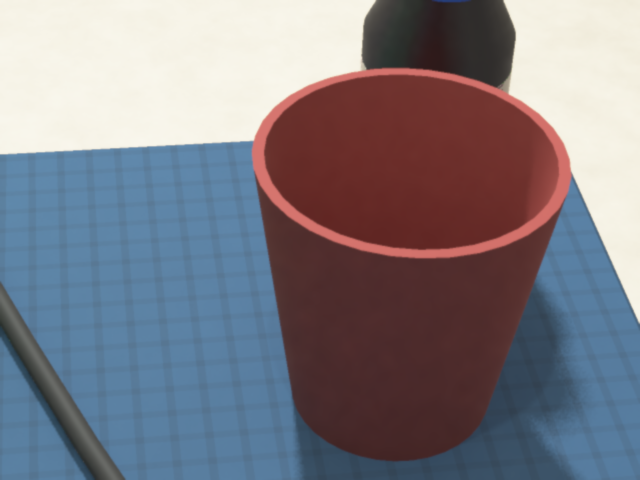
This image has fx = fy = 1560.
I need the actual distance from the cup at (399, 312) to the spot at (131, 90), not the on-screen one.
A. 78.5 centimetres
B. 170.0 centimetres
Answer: B.
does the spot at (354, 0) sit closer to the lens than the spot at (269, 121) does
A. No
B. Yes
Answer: A.
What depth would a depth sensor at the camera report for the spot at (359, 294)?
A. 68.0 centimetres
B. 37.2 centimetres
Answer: B.
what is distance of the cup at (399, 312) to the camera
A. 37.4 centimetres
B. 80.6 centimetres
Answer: A.
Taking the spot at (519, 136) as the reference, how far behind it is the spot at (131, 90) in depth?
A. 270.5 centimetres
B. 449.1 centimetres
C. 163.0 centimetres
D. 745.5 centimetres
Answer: C.
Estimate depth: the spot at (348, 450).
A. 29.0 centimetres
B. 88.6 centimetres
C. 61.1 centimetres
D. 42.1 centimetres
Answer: D.
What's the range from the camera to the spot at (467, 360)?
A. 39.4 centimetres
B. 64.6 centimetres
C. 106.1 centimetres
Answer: A.
